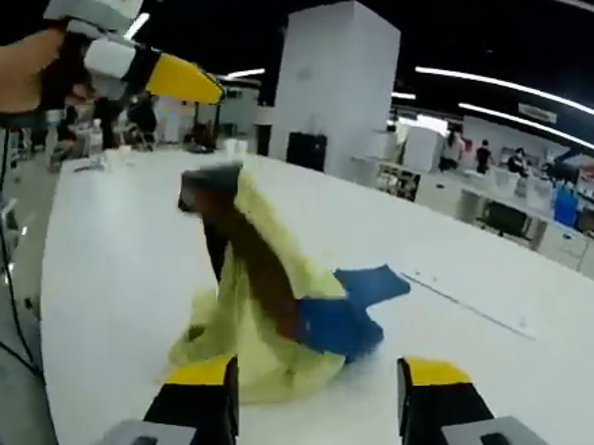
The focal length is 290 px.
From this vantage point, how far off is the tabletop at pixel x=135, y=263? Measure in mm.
421 mm.
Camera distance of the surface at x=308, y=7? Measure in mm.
2865 mm.
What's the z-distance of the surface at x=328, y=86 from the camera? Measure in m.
2.856 m.
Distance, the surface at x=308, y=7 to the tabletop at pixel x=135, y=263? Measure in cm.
372.8 cm.
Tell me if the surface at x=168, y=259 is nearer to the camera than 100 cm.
Yes.
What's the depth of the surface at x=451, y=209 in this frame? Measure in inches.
83.3 in.
